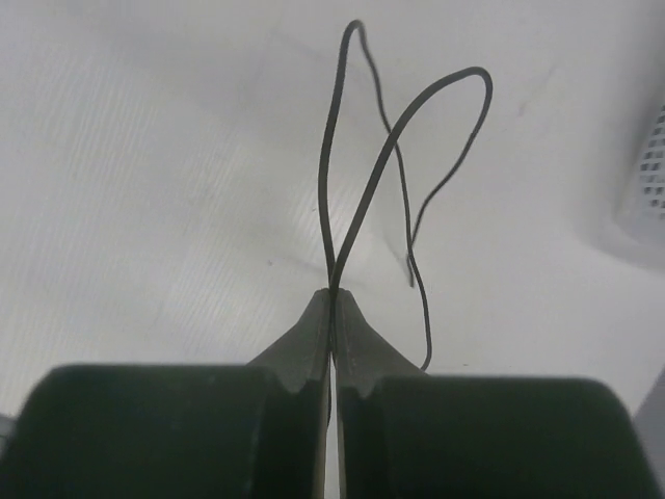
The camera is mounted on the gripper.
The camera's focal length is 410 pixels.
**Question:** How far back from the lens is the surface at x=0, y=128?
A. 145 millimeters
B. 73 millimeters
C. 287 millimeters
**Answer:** C

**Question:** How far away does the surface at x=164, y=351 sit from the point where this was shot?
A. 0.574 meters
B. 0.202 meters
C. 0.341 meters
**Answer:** C

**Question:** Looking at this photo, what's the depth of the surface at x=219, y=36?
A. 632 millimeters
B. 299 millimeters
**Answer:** B

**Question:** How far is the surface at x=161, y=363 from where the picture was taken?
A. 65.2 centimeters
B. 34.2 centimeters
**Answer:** B

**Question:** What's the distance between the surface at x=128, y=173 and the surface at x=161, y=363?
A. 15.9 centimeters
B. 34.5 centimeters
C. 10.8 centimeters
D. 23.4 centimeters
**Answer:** A

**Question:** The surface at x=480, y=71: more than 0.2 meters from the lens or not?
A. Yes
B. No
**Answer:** A

